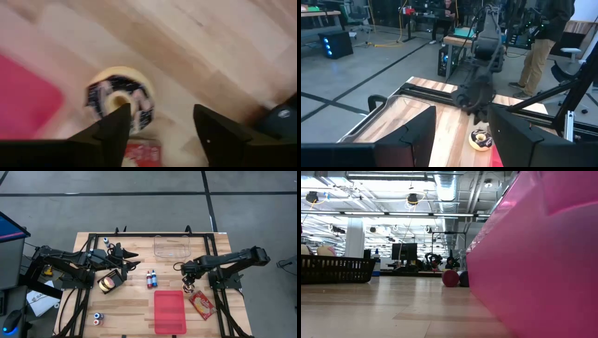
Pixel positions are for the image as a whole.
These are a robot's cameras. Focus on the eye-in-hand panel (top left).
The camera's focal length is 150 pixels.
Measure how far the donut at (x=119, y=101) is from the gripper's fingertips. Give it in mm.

72

